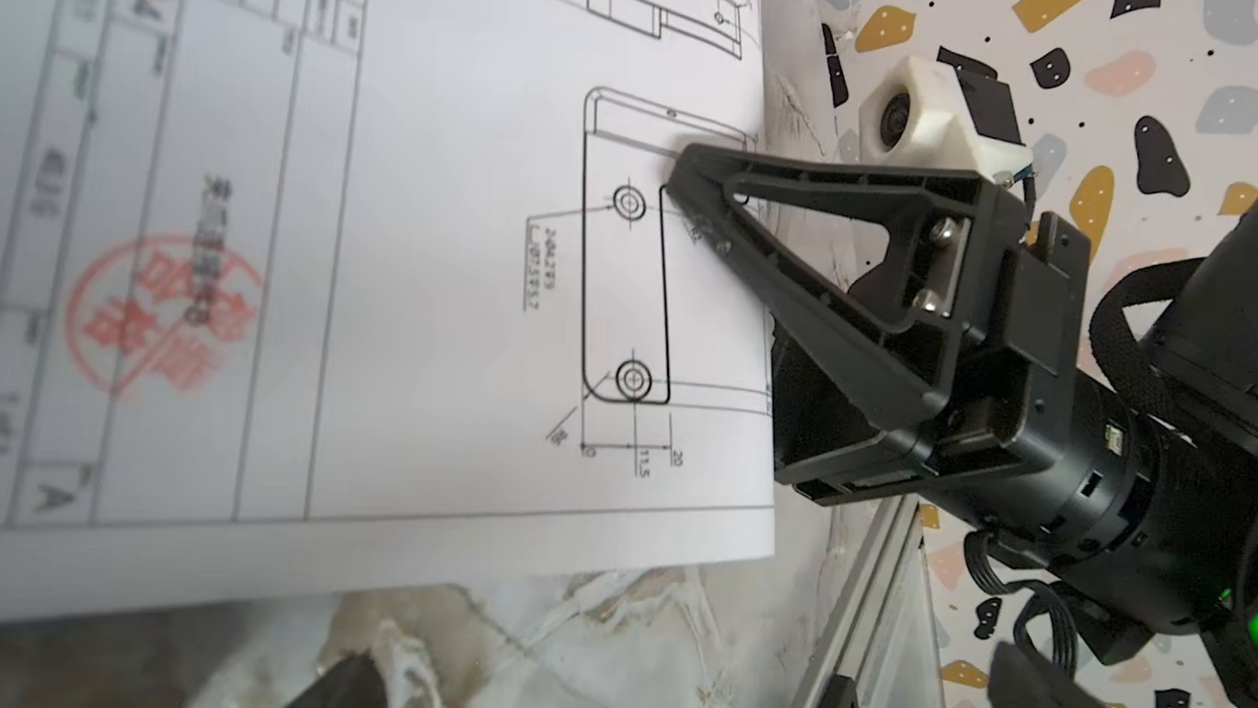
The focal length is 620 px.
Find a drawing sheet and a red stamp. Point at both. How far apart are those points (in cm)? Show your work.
Drawing sheet: pixel (323, 322), depth ≈ 10.1 cm
Red stamp: pixel (139, 334), depth ≈ 8.6 cm
Difference across the image ≈ 1.7 cm
Depth difference = 10.1 − 8.6 = 1.5 cm
Straight-line distance = √(difference across the image² + depth difference²) = √(1.7² + 1.5²) = 2.3 cm
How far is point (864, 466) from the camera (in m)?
0.169
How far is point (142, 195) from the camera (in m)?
0.089
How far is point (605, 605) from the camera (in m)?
0.180
